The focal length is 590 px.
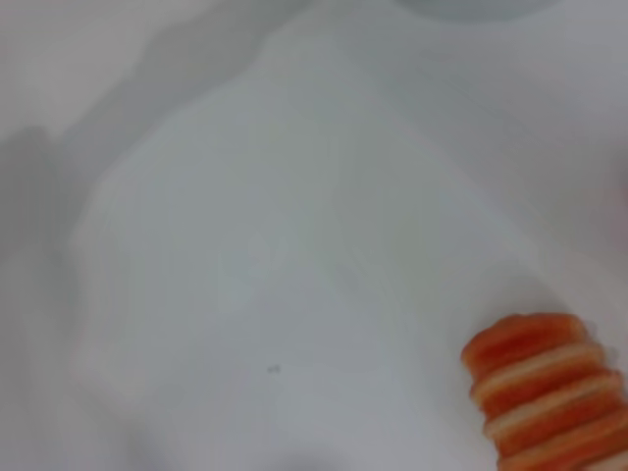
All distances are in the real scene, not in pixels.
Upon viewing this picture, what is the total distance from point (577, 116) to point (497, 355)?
13.3 centimetres

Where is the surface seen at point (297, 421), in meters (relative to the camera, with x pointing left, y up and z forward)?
(0.011, -0.092, 0.297)

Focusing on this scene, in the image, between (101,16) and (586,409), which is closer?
(586,409)

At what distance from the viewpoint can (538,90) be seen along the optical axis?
0.324 m

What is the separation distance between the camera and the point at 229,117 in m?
0.387

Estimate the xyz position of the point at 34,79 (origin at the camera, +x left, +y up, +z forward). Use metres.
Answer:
(0.222, 0.122, 0.466)

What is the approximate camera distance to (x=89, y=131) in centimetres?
42.4

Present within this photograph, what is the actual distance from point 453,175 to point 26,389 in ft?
0.914

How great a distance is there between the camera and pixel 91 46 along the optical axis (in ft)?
1.506

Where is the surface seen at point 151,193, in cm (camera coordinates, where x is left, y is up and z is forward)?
(10.9, 2.8, 38.3)

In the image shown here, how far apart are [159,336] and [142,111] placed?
0.540ft

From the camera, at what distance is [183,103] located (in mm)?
405

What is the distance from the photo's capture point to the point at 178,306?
344 millimetres

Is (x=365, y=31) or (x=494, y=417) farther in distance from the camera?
(x=365, y=31)

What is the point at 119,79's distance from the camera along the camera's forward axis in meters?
0.434

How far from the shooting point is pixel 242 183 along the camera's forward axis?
0.363 metres

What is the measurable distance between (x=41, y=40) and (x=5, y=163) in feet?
0.368

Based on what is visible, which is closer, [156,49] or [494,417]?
[494,417]

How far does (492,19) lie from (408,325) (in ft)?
0.621

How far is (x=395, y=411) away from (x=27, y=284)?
25.3cm

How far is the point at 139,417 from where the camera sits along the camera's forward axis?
1.069 feet
